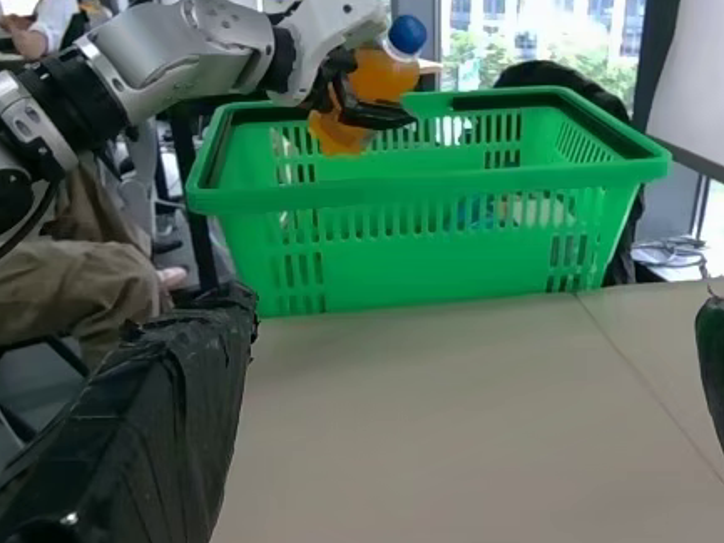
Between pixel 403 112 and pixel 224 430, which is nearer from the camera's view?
pixel 224 430

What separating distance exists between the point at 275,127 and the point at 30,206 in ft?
1.30

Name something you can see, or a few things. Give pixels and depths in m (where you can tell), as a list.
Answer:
- short orange-drink bottle (365, 72): 0.503 m
- seated person (52, 15)
- green basket (430, 202): 0.505 m

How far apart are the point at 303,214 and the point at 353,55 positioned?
0.12 metres

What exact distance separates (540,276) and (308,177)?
1.026 feet

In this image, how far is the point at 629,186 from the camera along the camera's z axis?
52.0cm

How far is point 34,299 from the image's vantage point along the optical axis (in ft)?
3.47

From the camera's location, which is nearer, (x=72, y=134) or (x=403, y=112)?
(x=72, y=134)

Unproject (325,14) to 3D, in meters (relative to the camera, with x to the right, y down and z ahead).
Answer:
(-0.024, -0.172, 0.440)

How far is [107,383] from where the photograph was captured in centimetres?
7.0

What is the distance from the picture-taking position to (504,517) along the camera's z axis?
0.36 meters

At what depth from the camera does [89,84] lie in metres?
0.38

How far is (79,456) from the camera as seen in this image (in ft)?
0.20

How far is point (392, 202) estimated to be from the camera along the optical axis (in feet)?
1.63

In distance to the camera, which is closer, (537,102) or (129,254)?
(537,102)

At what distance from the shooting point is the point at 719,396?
0.302ft

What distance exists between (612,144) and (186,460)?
0.58m

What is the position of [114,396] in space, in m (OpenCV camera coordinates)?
(-0.025, 0.013, 0.068)
